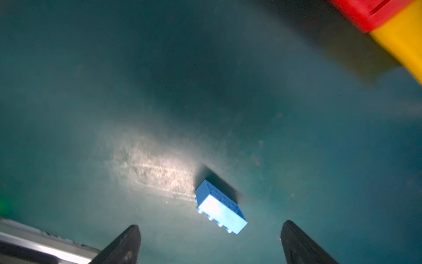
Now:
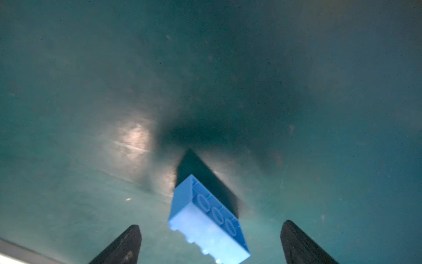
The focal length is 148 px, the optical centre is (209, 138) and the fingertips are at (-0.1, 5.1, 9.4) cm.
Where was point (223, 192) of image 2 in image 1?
[225, 188]
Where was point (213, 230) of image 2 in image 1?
[224, 209]
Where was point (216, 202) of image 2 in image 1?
[222, 195]
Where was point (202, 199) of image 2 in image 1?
[214, 193]
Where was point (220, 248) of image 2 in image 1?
[229, 220]
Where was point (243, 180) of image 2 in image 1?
[237, 178]
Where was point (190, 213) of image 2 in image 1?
[209, 201]
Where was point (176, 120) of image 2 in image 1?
[193, 148]
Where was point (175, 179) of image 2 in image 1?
[194, 184]
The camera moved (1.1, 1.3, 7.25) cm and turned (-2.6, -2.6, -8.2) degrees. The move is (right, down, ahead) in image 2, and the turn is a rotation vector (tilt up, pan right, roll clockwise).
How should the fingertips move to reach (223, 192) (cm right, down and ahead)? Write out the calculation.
Same point in image 1: (225, 188)
Lens distortion: small
Corrected for the turn = (225, 188) rotated by (2.6, 2.6, 8.2) degrees = (225, 183)
Parallax in y = 183 − 192 = -9 px, too small to triangulate
Depth by eye ≈ 12.6 cm
Right of the camera ≈ 1.2 cm
Down from the camera ≈ 4.3 cm
From the fingertips = (right, down, depth) − fingertips = (1.2, 4.3, 12.6) − (-0.1, 5.1, 9.4) = (1.3, -0.8, 3.2) cm
Between the fingers? no
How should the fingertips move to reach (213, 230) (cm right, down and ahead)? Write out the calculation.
Same point in image 1: (224, 209)
Lens distortion: small
Corrected for the turn = (224, 209) rotated by (2.6, 2.6, 8.2) degrees = (221, 203)
Parallax in y = 203 − 230 = -27 px
Pixels from centre = 203 − 138 = 65 px
Depth = (focal length × move down − pixels from centre × move ahead) ÷ parallax = (148 × 1.3 − 65 × 7.25) ÷ (-27) = (192.4 − 471.25) ÷ (-27) = -278.85 ÷ (-27) = 10.3 cm
Right of the camera ≈ 0.3 cm
Down from the camera ≈ 5.9 cm
From the fingertips = (right, down, depth) − fingertips = (0.3, 5.9, 10.3) − (-0.1, 5.1, 9.4) = (0.4, 0.8, 0.9) cm
Between the fingers? maybe
